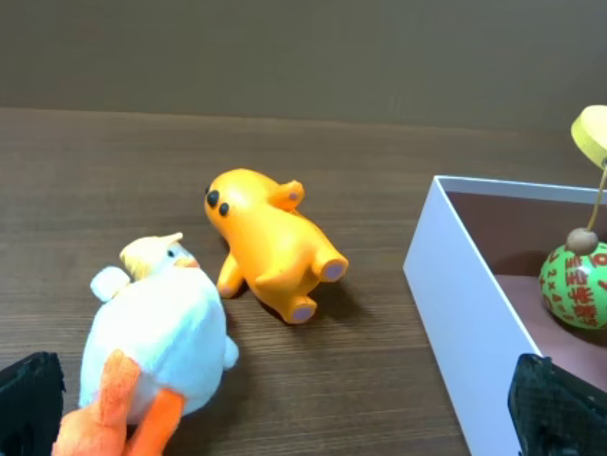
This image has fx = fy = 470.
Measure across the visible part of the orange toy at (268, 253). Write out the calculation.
True size ≈ 13.0 cm
Endpoints: (221, 174), (308, 318)
Apparent size = √((308 − 221)² + (318 − 174)²) = 168 px
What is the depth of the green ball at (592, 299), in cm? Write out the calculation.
True size ≈ 5.2 cm
Endpoints: (588, 255), (595, 328)
Apparent size = √((595 − 588)² + (328 − 255)²) = 73 px
Depth = focal length × true size ÷ apparent size = 470 × 5.2 ÷ 73 = 33.5 cm
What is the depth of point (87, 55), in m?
0.54
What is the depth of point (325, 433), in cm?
26.5
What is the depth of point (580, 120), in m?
0.20
